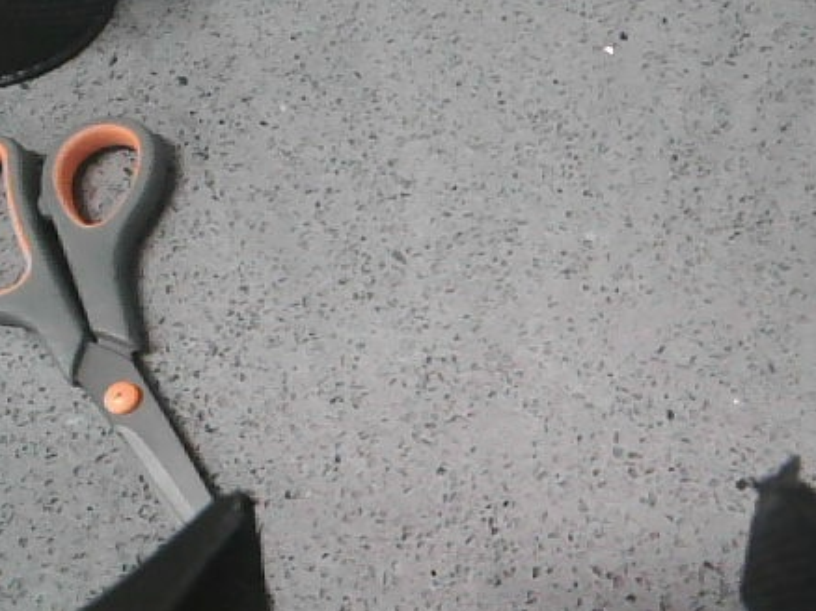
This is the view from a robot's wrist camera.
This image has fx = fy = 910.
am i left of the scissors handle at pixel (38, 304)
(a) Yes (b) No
b
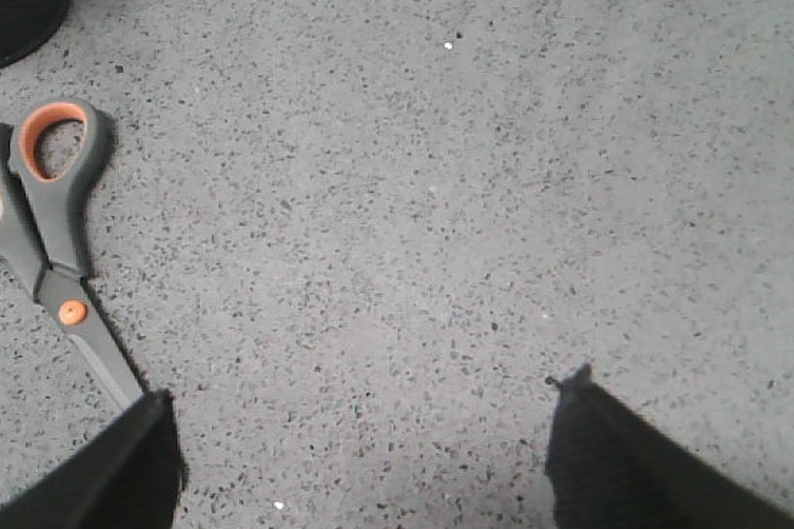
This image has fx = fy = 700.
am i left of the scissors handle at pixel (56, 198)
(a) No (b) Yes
a
